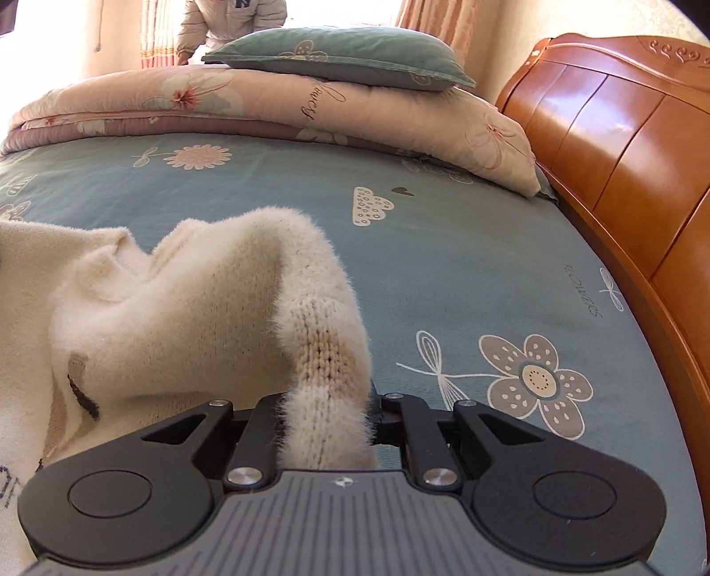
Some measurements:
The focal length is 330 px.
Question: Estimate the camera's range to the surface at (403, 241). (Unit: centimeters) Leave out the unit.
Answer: 45.5

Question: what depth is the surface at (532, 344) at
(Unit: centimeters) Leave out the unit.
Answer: 35.1

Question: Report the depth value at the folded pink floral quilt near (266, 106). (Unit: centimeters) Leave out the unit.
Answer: 63.8

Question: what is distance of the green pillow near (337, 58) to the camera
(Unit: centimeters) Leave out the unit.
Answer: 63.3

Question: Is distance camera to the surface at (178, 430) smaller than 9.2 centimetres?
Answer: yes

